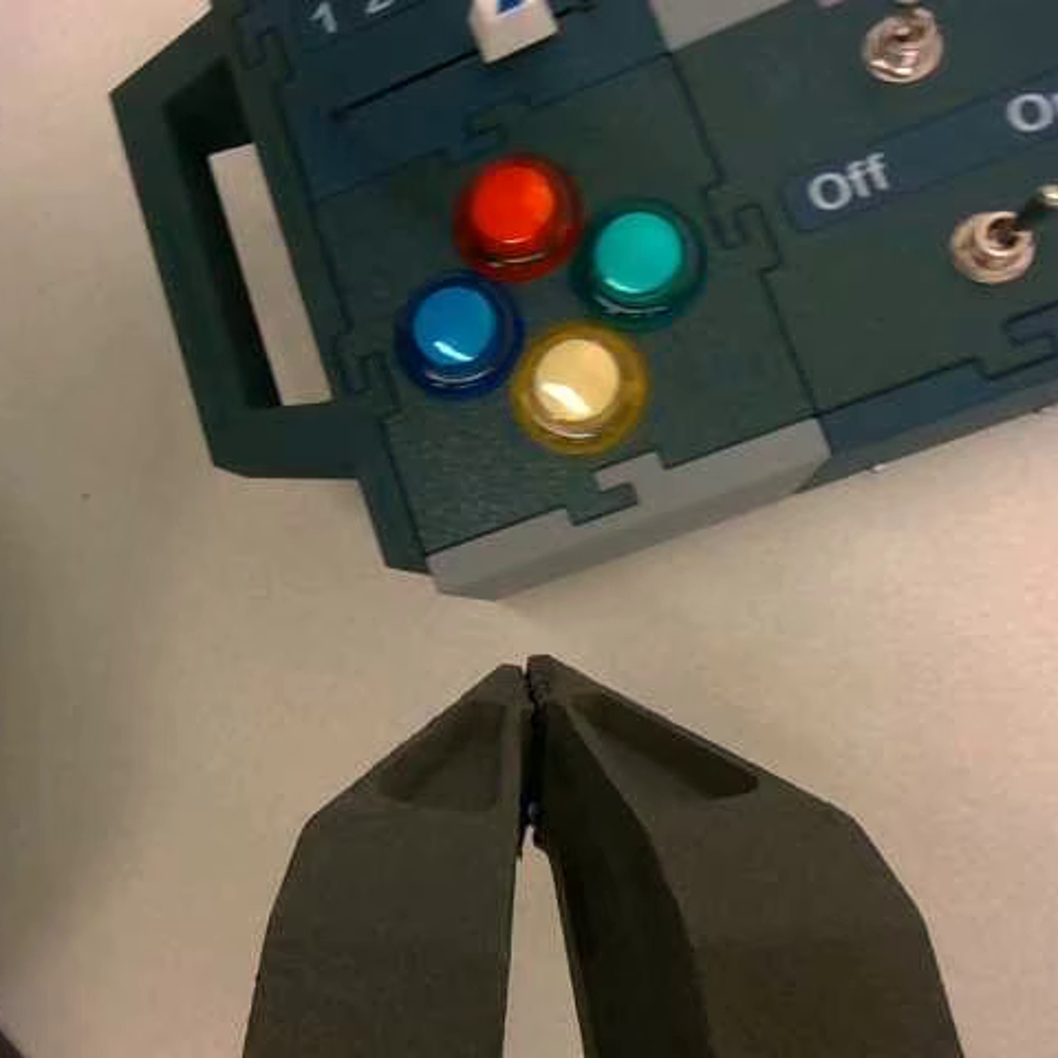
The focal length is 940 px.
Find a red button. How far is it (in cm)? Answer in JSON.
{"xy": [521, 208], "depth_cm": 22.5}
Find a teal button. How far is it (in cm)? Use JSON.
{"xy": [644, 241], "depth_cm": 21.8}
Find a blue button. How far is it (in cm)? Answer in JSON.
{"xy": [461, 331], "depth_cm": 22.5}
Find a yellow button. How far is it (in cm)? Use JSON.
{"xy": [578, 384], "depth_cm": 21.9}
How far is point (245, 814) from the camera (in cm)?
32.3
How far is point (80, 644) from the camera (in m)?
0.343
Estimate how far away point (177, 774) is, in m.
0.330
